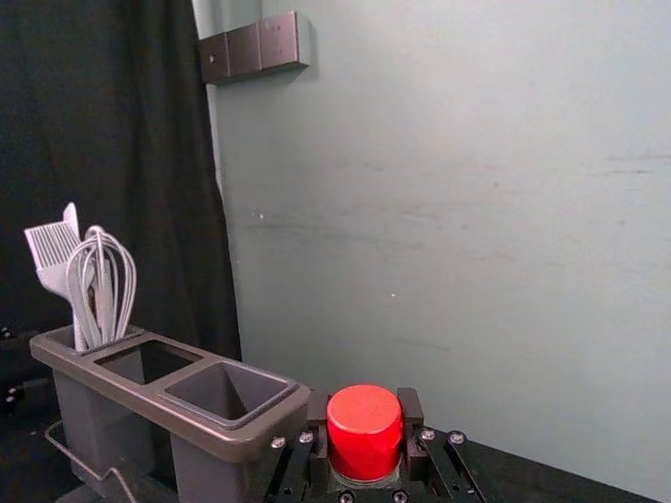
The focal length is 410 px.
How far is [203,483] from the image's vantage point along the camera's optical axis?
224 mm

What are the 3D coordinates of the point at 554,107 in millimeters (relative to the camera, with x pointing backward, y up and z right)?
(-595, 211, 319)

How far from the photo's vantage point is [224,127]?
946 millimetres

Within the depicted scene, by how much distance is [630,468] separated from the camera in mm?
640

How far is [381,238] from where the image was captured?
791 mm

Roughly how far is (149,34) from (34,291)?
1.872ft

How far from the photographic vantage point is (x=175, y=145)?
915 mm

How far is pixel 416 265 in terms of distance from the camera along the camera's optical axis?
762 mm

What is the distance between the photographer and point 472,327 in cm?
73.0

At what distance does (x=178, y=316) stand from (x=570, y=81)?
3.048 feet

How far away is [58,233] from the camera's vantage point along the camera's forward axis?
1.012 feet

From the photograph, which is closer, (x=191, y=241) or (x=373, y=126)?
(x=373, y=126)

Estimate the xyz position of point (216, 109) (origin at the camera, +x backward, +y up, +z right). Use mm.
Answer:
(-946, 329, -272)

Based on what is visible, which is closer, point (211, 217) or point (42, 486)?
point (42, 486)

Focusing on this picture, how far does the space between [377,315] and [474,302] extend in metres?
0.196

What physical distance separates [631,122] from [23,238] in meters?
1.018

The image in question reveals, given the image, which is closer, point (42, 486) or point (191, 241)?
point (42, 486)

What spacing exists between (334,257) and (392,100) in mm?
324

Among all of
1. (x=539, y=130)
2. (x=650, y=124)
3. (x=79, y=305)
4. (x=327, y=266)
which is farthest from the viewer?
(x=327, y=266)

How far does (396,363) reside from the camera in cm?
82.9

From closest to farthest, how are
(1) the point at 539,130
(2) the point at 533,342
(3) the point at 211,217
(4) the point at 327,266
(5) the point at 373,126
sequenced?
(1) the point at 539,130 < (2) the point at 533,342 < (5) the point at 373,126 < (4) the point at 327,266 < (3) the point at 211,217

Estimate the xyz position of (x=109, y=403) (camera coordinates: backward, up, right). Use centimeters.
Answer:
(-30.2, -11.2, -16.6)

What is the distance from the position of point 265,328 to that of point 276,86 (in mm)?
554
